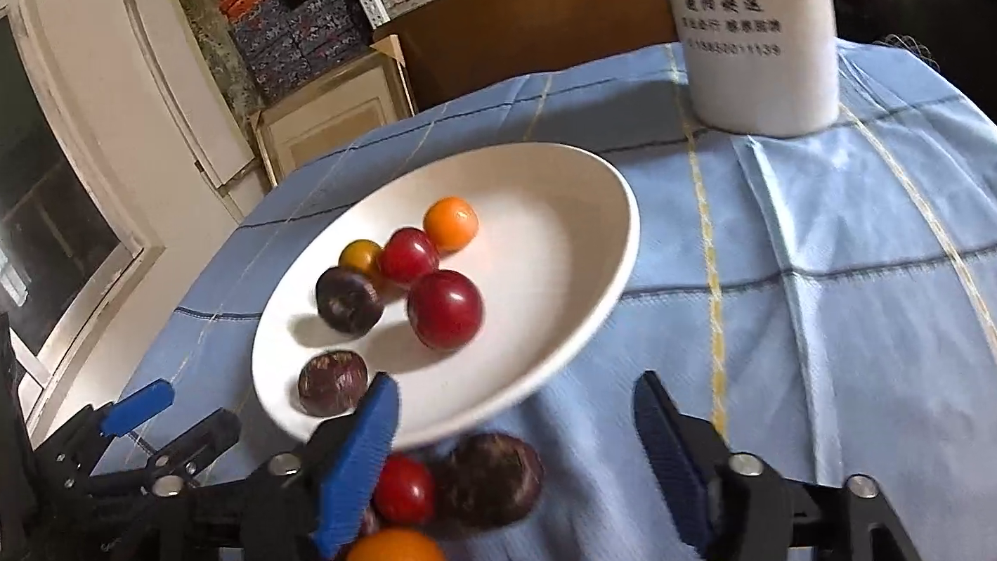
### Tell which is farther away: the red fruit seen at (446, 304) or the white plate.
The white plate, I'd say.

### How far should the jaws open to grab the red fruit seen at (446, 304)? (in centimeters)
Probably around 3.8 centimeters.

